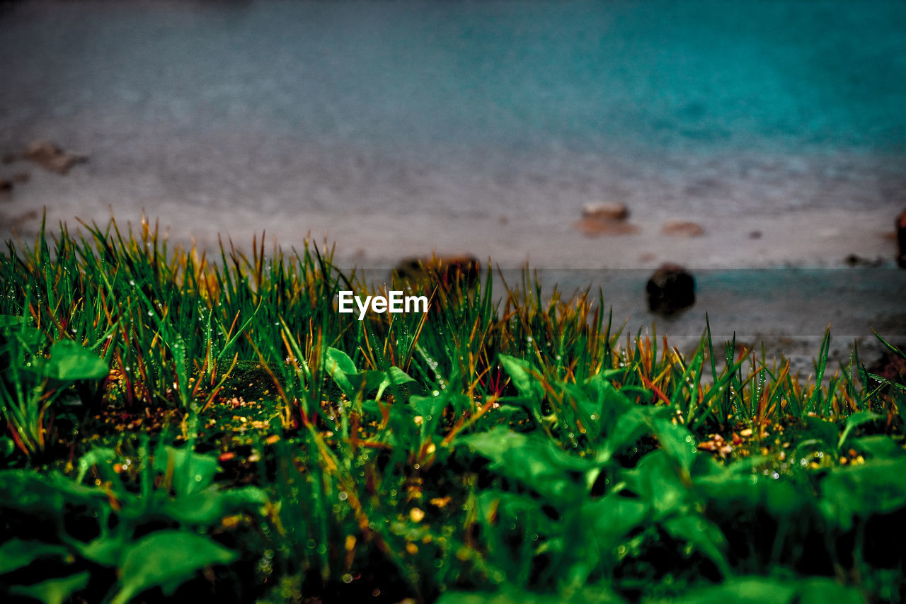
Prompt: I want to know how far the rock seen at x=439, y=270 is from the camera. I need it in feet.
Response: 3.9

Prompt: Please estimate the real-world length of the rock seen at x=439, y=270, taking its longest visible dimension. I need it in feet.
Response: 0.5

